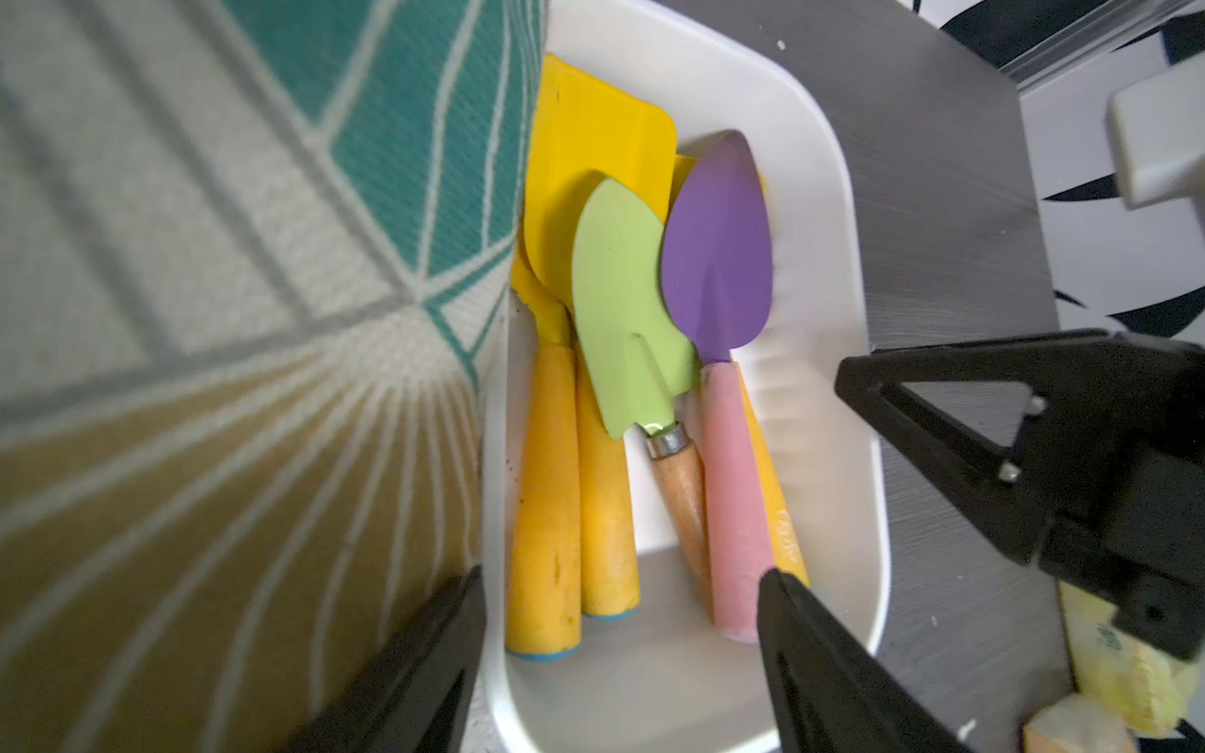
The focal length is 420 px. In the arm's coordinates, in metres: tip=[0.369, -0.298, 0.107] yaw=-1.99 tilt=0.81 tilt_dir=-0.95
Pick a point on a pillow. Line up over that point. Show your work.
Pillow: pixel (196, 325)
Spot straight below the gripper: (520, 547)
Offset right in the picture ≈ -0.071 m
Offset up in the picture ≈ 0.045 m
Picture right, in the arm's axes = (cos(yaw), sin(yaw)) = (cos(-1.99), sin(-1.99)) = (-0.407, -0.913)
Picture up, in the arm's axes = (-sin(yaw), cos(yaw)) = (0.913, -0.407)
Move = offset right × picture right + offset up × picture up = -0.071 × (-0.407, -0.913) + 0.045 × (0.913, -0.407) = (0.070, 0.047) m
Target = tip + move = (0.369, -0.298) + (0.070, 0.047) = (0.439, -0.251) m
Length of the move = √(0.070² + 0.047²) = 0.084 m
Lined up before moving (within 0.02 m)? 0.084 ≥ 0.02, so no
